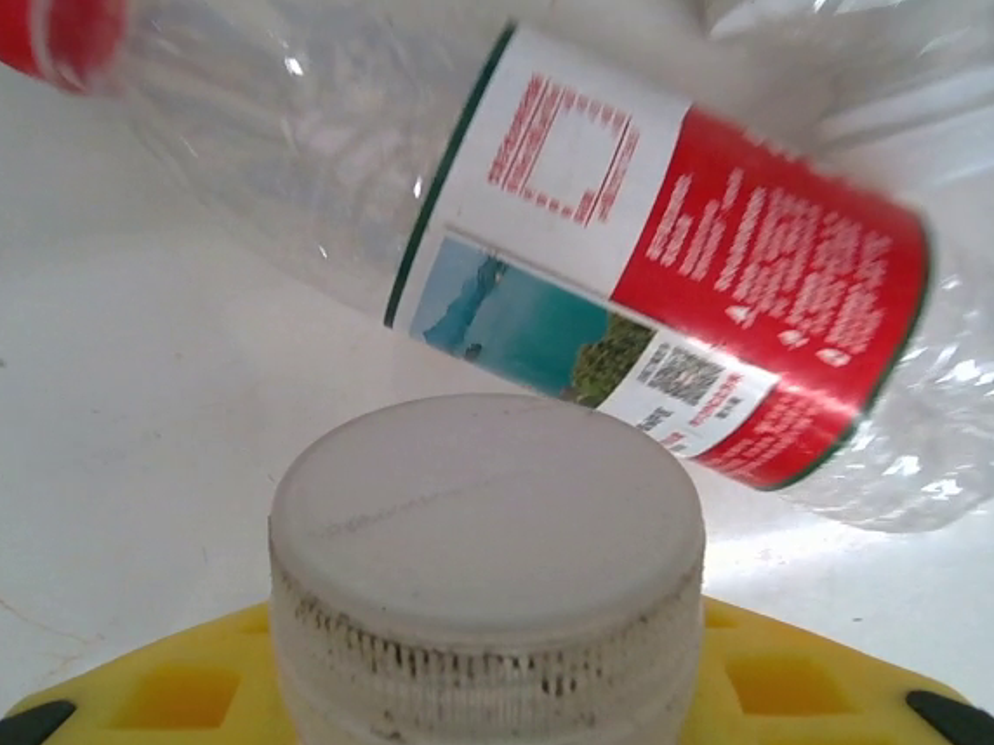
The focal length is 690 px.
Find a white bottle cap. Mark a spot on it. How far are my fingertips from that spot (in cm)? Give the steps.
Where the fingertips would meet: pixel (488, 624), depth ≈ 9.4 cm
White bottle cap: pixel (489, 554), depth ≈ 5.9 cm
Forward = object depth - fingertip depth = 5.9 - 9.4 = -3.5 cm
Right of the fingertips ≈ -0.1 cm
Down from the fingertips ≈ -1.9 cm
Straight-line distance = √(forward² + right² + down²) = √((-3.5)² + (-0.1)² + (-1.9)²) = 4.0 cm
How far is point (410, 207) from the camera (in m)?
0.120
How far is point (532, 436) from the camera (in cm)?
7.5
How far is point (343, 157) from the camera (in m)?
0.121
